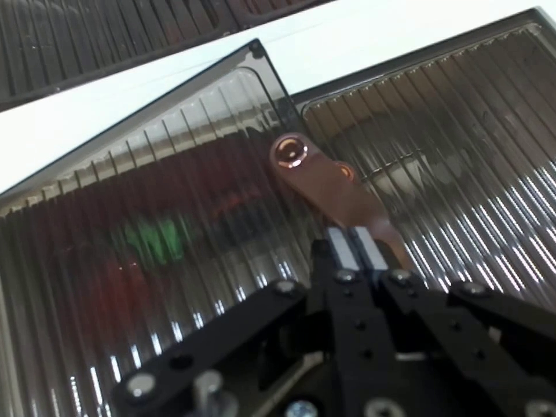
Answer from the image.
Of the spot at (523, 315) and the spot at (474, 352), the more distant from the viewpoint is the spot at (523, 315).
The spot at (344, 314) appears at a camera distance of 10.5cm.
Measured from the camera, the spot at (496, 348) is 9.0cm away.
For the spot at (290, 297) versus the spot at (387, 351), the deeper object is the spot at (290, 297).
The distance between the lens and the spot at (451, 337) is 9.6cm.
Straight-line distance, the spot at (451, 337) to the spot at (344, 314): 2.4cm.
